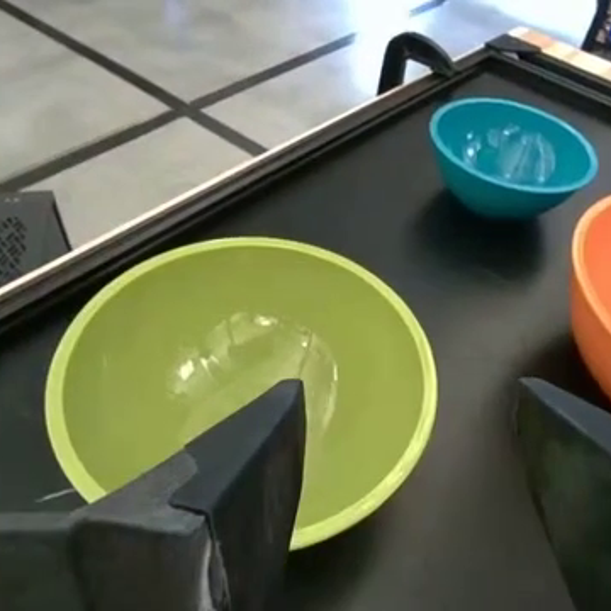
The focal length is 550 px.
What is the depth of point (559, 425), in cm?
8.5
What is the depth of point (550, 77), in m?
0.77
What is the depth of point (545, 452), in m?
0.09
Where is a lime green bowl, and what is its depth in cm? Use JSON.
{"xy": [243, 313], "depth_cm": 36.8}
